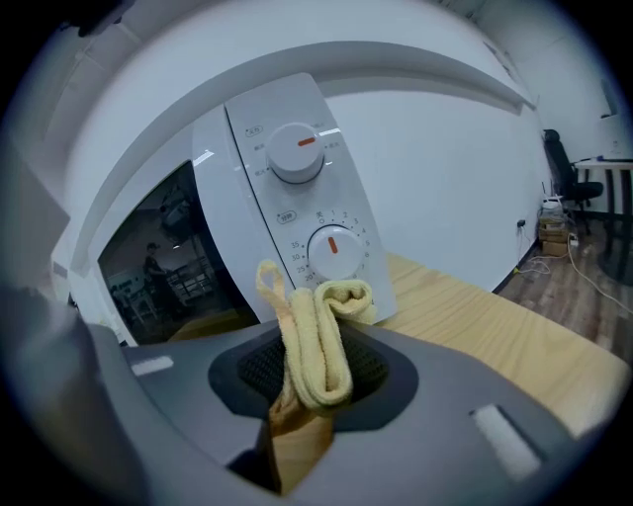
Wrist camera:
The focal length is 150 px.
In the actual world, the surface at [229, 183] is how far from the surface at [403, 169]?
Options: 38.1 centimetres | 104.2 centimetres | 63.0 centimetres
63.0 centimetres
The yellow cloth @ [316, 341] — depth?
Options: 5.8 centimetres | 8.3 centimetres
8.3 centimetres
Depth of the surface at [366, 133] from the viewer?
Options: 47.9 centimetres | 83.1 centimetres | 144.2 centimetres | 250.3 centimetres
47.9 centimetres
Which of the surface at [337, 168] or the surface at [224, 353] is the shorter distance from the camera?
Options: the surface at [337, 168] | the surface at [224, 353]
the surface at [224, 353]
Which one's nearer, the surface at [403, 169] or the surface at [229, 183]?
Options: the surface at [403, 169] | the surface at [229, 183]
the surface at [229, 183]
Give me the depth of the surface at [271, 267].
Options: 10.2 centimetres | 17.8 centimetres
10.2 centimetres
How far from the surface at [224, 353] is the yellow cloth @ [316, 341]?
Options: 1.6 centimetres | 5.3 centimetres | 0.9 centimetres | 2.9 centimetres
5.3 centimetres
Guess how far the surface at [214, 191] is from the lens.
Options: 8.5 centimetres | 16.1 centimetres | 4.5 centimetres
8.5 centimetres
